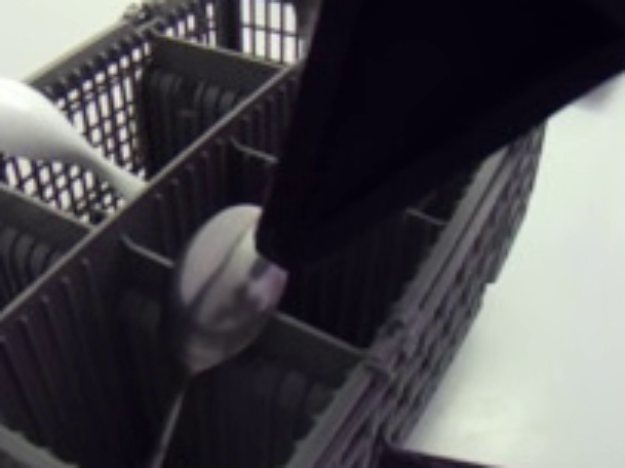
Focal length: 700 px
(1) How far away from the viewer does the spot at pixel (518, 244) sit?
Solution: Approx. 13.6 inches
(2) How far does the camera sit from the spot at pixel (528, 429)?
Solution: Approx. 10.5 inches
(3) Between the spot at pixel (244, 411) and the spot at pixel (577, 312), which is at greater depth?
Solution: The spot at pixel (577, 312)
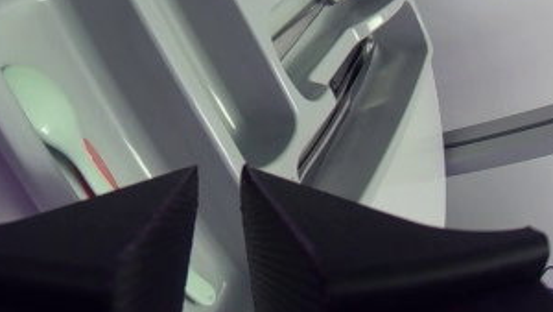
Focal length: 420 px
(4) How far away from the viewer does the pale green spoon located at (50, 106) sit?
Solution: Approx. 5.6 inches
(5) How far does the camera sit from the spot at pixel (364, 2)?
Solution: Approx. 14.1 inches
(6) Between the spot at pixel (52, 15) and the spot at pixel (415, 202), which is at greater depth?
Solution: The spot at pixel (415, 202)
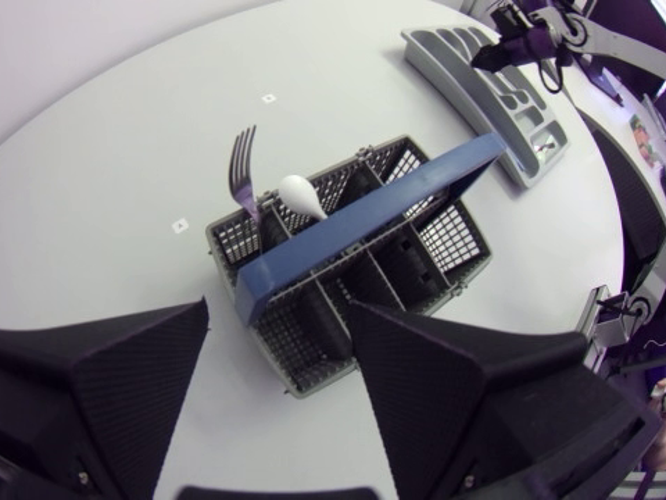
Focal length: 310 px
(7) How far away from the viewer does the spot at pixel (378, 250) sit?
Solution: Approx. 12.2 inches
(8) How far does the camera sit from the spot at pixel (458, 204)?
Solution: Approx. 11.1 inches
